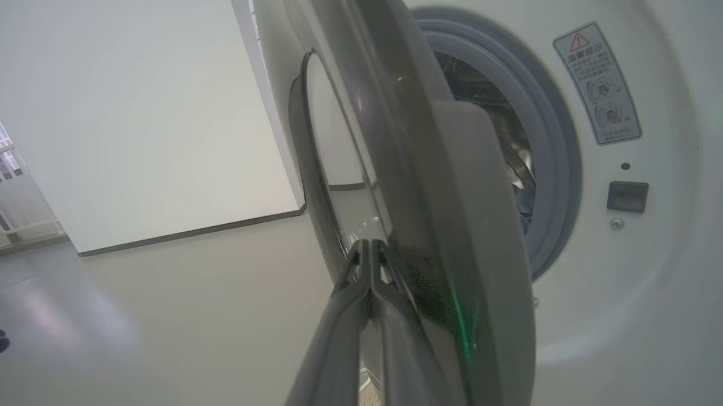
(1) Guess how far the spot at pixel (x=225, y=202) is from the lens. Round it. Reply in plain English.
Solution: It's 184 cm away.
(2) Compute the depth of the spot at pixel (x=218, y=95) in camera coordinates. Round it. Reply in plain English.
Solution: About 157 cm from the camera.
(3) Give me the direct distance from the spot at pixel (x=586, y=70) to the spot at pixel (x=285, y=204). Round it. Reply in plain English.
Solution: Somewhere around 174 cm.
(4) Guess how far the spot at pixel (x=601, y=252) is from the lens. Round it. Reply in plain English.
Solution: I'd estimate 23 cm.
